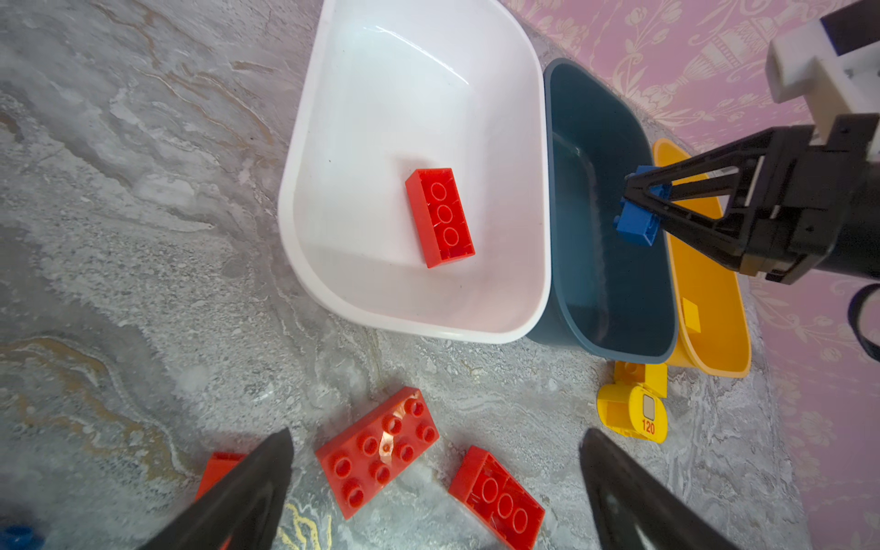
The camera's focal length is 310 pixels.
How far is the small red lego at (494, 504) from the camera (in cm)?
19.3
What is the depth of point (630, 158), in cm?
33.6
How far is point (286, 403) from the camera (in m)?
0.17
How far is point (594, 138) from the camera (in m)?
0.35
